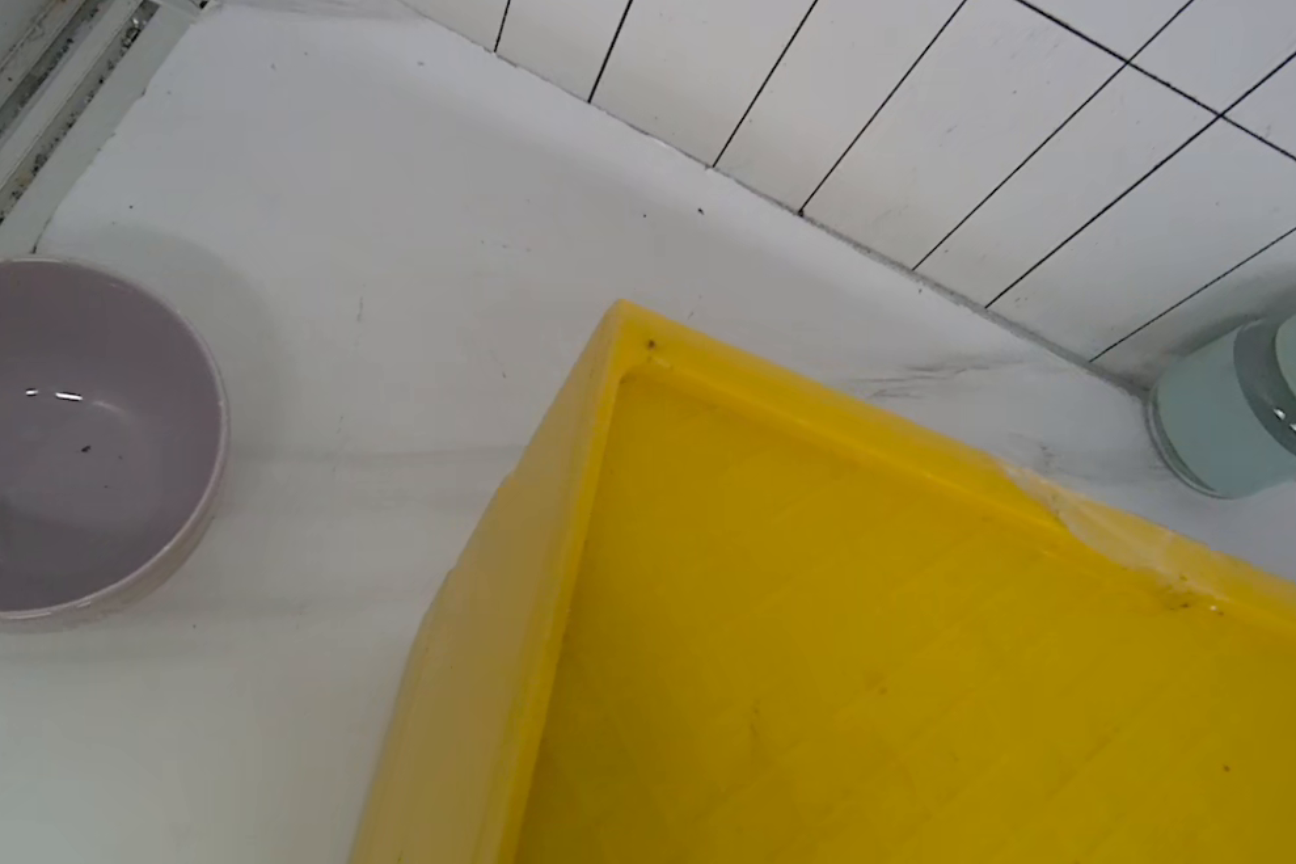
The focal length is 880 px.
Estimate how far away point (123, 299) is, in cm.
29.7
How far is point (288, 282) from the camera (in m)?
0.378
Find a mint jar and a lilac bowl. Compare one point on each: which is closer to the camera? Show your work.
Mint jar: pixel (1283, 386), depth ≈ 44.5 cm
Lilac bowl: pixel (19, 433), depth ≈ 31.6 cm
Compare the depths: 31.6 < 44.5
Closer: lilac bowl
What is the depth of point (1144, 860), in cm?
14.6
